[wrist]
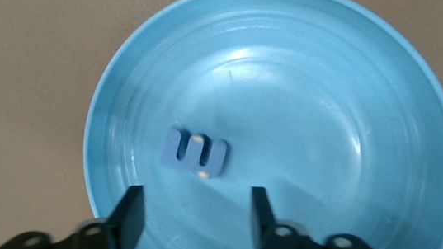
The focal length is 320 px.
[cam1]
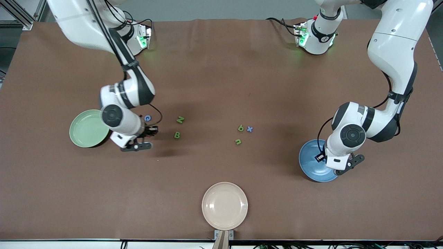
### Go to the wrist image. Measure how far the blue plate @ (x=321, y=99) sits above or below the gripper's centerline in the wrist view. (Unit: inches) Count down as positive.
-2.3

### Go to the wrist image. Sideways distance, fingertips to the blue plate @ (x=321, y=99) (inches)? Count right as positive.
2.7

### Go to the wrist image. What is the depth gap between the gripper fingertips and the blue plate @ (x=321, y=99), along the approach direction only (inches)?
0.7

